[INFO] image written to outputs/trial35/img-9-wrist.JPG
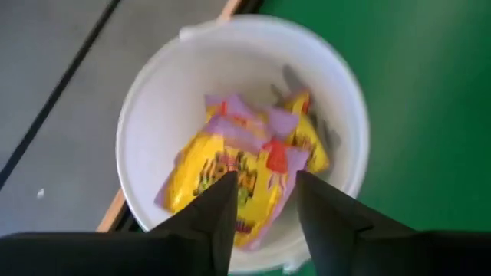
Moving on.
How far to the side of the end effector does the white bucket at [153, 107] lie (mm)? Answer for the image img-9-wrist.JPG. left by 72 mm
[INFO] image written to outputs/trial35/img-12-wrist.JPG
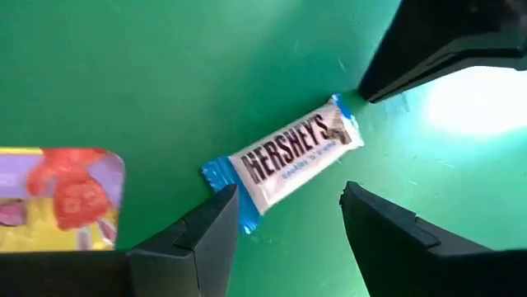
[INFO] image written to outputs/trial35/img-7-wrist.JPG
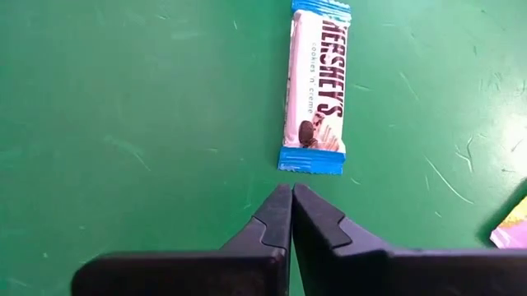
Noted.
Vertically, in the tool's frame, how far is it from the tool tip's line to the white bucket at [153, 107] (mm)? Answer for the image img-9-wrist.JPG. up by 20 mm
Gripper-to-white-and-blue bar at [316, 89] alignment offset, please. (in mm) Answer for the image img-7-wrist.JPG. right by 13 mm, up by 37 mm
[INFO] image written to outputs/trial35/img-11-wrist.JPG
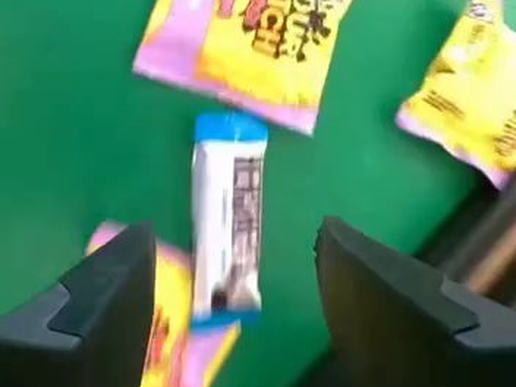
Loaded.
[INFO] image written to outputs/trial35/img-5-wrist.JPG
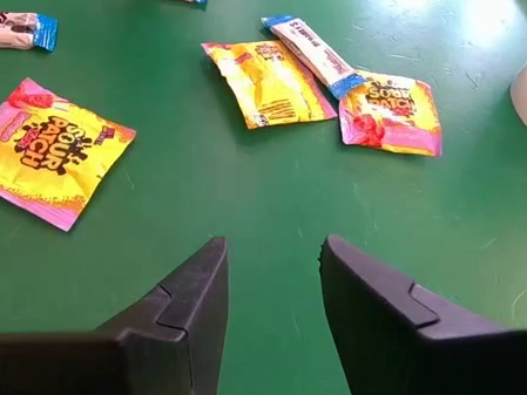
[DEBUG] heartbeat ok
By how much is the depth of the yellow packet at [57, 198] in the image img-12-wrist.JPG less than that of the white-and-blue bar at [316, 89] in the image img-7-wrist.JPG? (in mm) 47 mm
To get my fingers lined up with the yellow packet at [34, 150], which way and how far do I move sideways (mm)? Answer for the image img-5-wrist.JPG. left by 129 mm
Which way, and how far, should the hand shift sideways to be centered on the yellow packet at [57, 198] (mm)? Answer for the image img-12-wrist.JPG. left by 77 mm
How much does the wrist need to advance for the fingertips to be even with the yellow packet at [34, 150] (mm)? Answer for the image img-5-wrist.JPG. 113 mm
